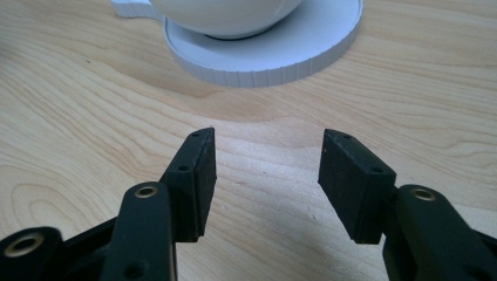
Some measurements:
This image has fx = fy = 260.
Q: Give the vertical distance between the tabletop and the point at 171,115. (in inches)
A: 0.0 inches
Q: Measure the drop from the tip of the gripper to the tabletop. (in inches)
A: 1.4 inches
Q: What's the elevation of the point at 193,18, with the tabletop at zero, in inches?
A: 1.9 inches
